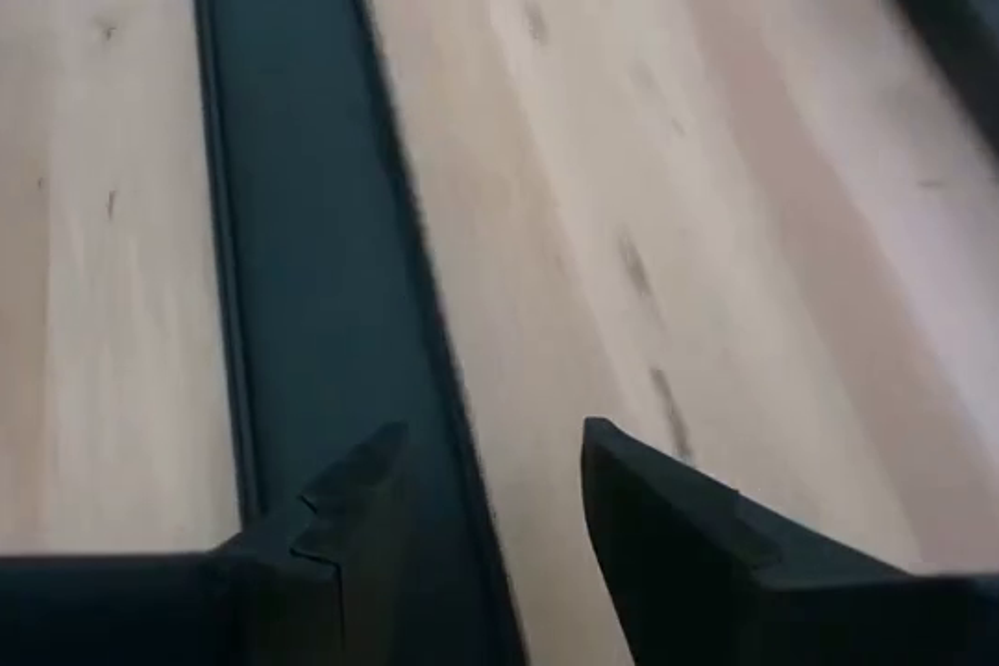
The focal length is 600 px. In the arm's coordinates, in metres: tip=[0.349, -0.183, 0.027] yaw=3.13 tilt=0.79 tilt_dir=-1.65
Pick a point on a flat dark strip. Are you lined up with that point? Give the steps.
Flat dark strip: at (315, 278)
Spot straight below the gripper: (474, 477)
Offset right in the picture ~ -0.041 m
Offset up in the picture ~ 0.050 m
Picture right, in the arm's axes = (cos(yaw), sin(yaw)) = (cos(3.13), sin(3.13)) = (-1.000, 0.012)
Picture up, in the arm's axes = (-sin(yaw), cos(yaw)) = (-0.012, -1.000)
Move = offset right * picture right + offset up * picture up = -0.041 * (-1.000, 0.012) + 0.050 * (-0.012, -1.000) = (0.040, -0.050) m
Goal = tip + move = (0.349, -0.183) + (0.040, -0.050) = (0.389, -0.233) m
Distance to move = sqrt(0.040**2 + (-0.050)**2) = 0.064 m
Lined up (within 0.02 m)? 0.064 >= 0.02, so no
